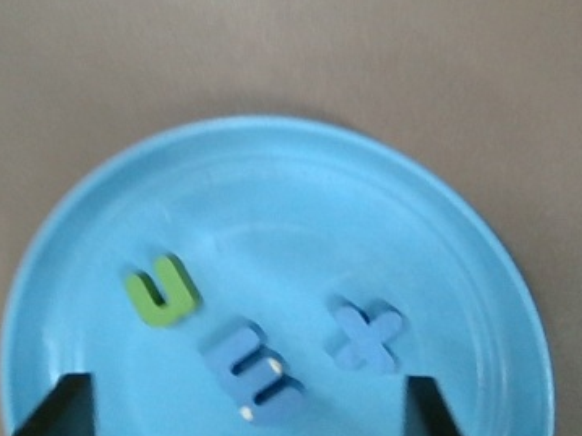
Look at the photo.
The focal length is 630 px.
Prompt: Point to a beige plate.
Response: I can't spot any beige plate.

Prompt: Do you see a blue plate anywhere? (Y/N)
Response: Y

